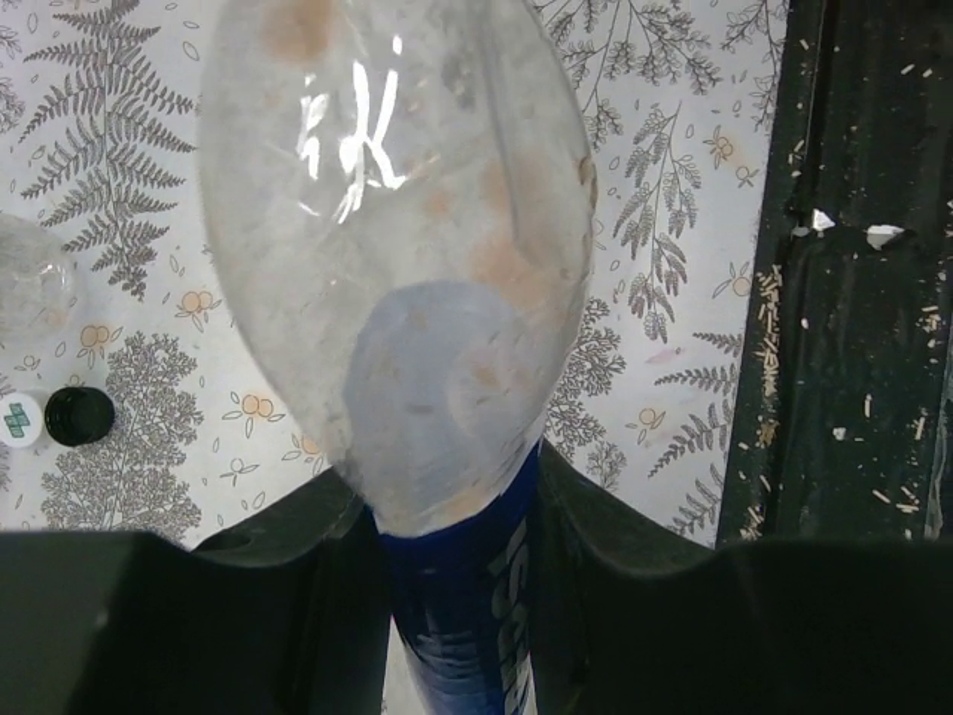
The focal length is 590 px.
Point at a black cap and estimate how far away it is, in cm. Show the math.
Location: (81, 413)
Edge pixels: (45, 417), (113, 417)
Apparent size = 113 − 45 = 68 px
Actual size ≈ 3.2 cm
Distance from the camera = focal length × actual size ÷ apparent size = 590 × 3.2 ÷ 68 = 27.8 cm
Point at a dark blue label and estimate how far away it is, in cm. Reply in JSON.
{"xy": [462, 617], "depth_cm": 9.5}
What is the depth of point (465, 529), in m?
0.085
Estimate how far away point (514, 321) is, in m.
0.070
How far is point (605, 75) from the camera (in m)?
0.272
